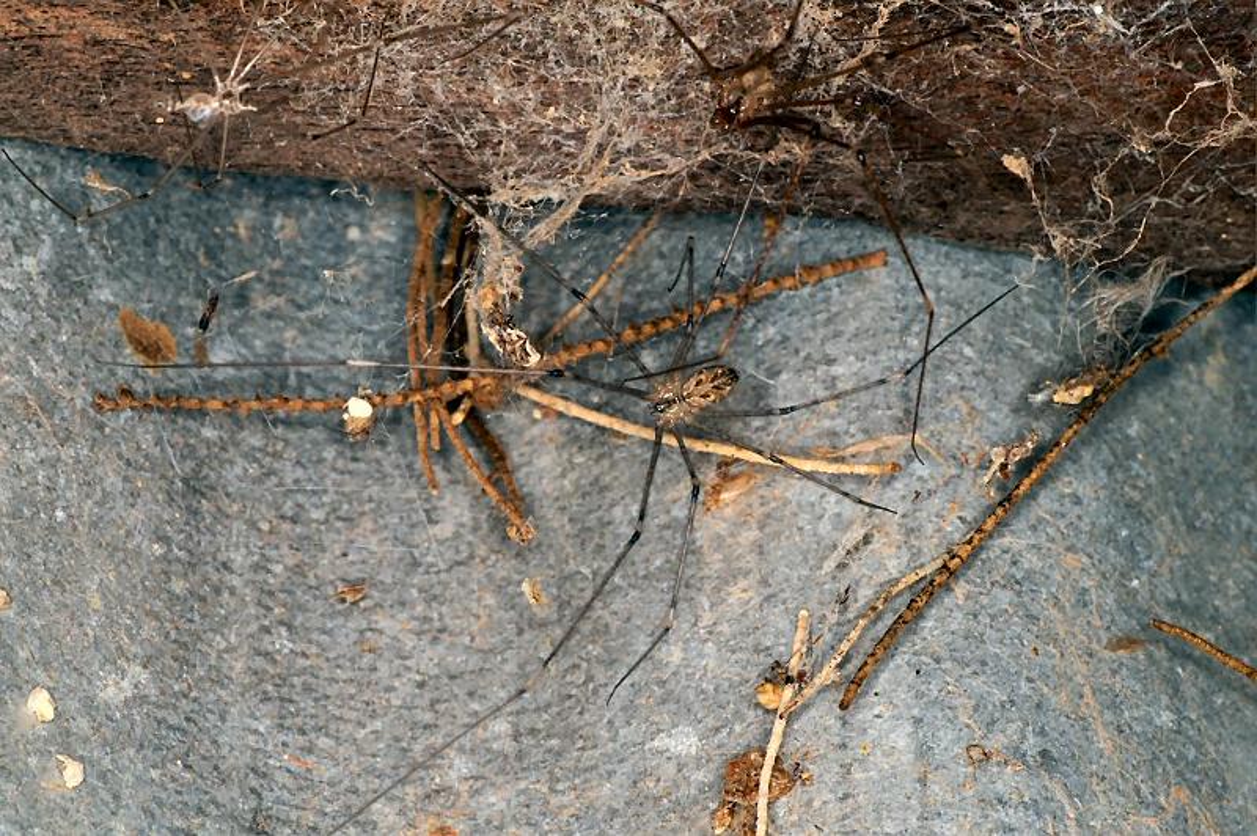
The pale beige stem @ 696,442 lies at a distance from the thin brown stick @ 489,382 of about 0.6 inches.
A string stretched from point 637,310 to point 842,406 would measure 0.7 inches.
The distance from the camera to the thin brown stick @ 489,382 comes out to 5.5 inches.
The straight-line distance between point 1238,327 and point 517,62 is 2.3 inches.
